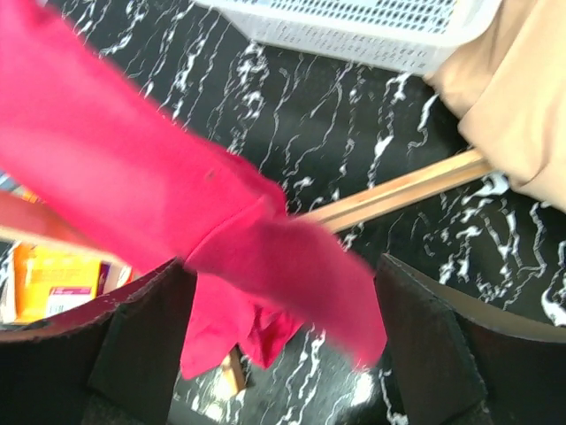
front-most of the spot at 251,351, the spot at 126,351: the spot at 126,351
the spot at 102,275 depth value: 41.1 centimeters
the spot at 386,174 observed depth: 40.0 centimeters
